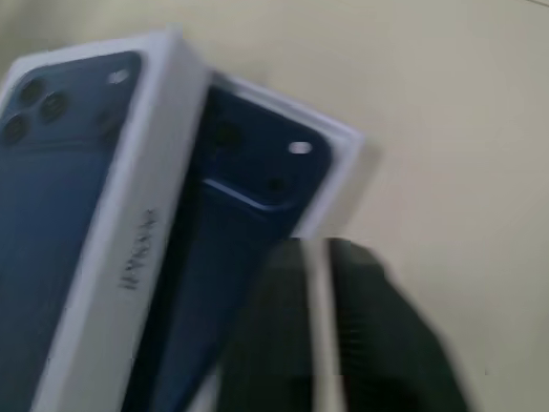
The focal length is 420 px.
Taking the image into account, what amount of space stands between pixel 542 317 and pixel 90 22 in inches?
10.71

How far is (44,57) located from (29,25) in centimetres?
8.0

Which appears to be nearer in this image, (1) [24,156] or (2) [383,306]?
(2) [383,306]

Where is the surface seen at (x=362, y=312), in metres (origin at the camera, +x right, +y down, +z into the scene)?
(0.015, 0.018, 0.068)

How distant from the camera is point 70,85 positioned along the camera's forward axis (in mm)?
177

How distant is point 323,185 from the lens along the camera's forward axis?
176mm

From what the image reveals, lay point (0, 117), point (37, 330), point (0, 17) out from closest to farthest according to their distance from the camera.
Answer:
point (37, 330), point (0, 117), point (0, 17)

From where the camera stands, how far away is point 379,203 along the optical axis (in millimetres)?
178

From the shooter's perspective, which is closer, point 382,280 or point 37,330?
point 382,280

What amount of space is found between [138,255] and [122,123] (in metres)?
0.050

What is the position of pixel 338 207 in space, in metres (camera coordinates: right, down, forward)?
(0.027, 0.001, 0.177)

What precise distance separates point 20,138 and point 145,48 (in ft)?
0.219

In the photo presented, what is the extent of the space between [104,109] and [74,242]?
54 millimetres

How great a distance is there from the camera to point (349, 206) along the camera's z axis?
177 millimetres

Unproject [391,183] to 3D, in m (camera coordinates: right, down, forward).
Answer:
(0.051, -0.010, 0.181)

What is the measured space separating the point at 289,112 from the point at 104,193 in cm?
9.0

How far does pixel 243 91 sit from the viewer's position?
20.0 cm

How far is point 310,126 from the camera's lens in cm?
18.7

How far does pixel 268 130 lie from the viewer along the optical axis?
185 millimetres

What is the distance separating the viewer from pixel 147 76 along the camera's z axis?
0.529ft

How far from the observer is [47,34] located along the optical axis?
9.70 inches

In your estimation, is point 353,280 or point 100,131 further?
point 100,131

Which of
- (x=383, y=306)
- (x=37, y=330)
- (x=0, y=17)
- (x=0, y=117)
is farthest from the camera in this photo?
(x=0, y=17)
